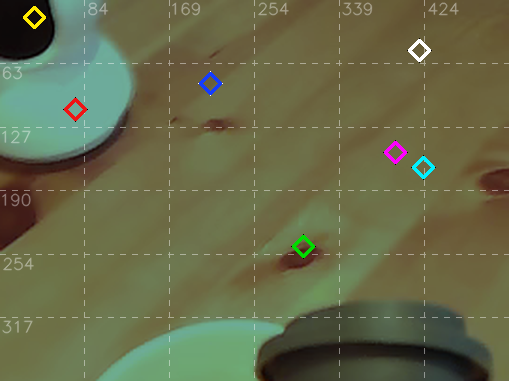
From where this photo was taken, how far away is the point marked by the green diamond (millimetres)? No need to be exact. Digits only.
376
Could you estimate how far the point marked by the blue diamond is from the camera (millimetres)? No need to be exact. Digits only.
468
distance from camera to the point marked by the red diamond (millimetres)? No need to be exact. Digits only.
412
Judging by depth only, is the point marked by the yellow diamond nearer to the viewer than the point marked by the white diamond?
yep
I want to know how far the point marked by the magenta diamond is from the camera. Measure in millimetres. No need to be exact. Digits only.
419
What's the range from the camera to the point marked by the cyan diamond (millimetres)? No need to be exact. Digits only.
409
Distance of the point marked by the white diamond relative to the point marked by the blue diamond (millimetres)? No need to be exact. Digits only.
117
